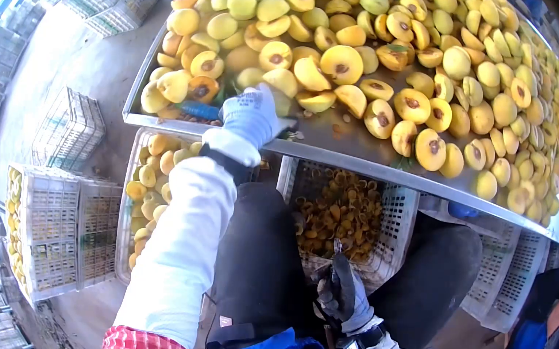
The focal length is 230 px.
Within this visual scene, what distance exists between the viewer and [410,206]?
48.5cm

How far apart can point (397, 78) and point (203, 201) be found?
0.446m

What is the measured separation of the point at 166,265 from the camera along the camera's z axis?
0.225 m

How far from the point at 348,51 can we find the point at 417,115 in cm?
16.6

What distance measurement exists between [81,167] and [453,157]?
1563mm

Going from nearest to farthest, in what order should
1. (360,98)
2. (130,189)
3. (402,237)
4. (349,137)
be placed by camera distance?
(360,98)
(349,137)
(402,237)
(130,189)

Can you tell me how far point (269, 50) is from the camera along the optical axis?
1.275 ft

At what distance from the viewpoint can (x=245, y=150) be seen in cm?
27.7

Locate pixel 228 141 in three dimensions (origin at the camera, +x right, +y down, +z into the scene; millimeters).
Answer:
(-64, -41, 274)

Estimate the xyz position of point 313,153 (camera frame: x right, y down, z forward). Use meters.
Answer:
(0.052, -0.032, 0.341)

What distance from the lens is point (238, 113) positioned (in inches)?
12.10

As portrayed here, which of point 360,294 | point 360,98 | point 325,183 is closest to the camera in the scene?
point 360,294

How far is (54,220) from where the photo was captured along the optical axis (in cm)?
48.6

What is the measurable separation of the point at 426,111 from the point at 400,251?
329 mm

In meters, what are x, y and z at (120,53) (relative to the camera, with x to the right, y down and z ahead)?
(-1.017, -0.826, 1.039)

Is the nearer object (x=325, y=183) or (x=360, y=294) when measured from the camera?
(x=360, y=294)

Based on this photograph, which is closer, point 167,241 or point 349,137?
point 167,241

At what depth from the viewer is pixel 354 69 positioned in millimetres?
345

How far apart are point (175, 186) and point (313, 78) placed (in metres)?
0.274

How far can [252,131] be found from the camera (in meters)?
0.293

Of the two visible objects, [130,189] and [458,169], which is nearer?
[458,169]

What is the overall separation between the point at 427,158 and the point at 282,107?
0.276 m

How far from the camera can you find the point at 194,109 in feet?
1.267
